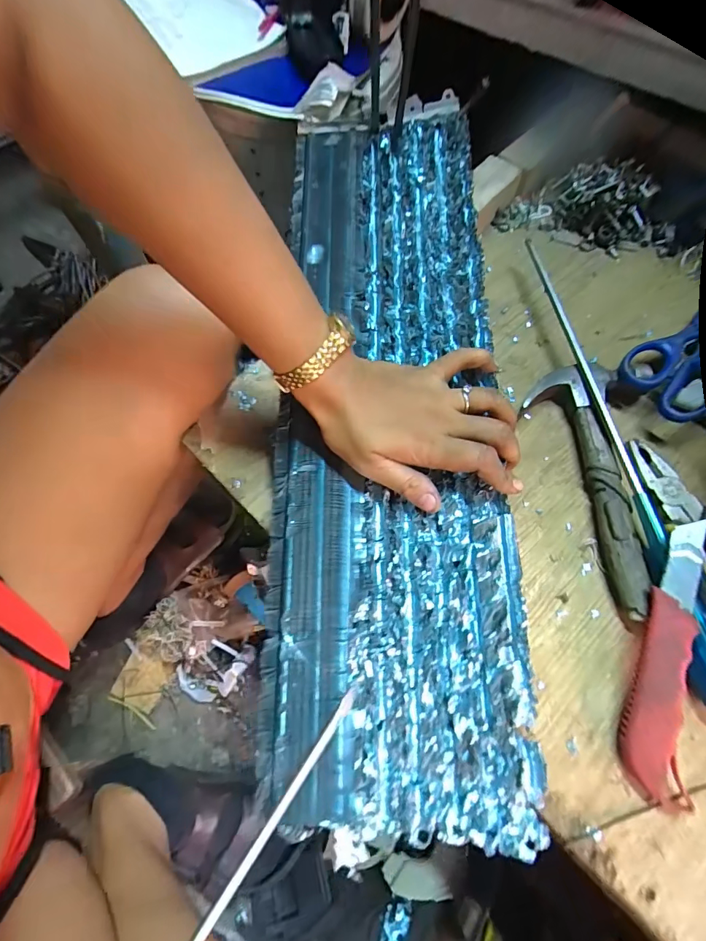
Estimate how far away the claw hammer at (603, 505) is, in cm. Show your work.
Edge pixels: (540, 380), (645, 619)
Real size across the line of sight ≈ 19.6 cm
Apparent size = sqrt((645 - 540)^2 + (619 - 380)^2) = 261 px
Focal length ≈ 450 px
Distance from the camera = focal length * real size / apparent size = 450 * 19.6 / 261 = 33.8 cm
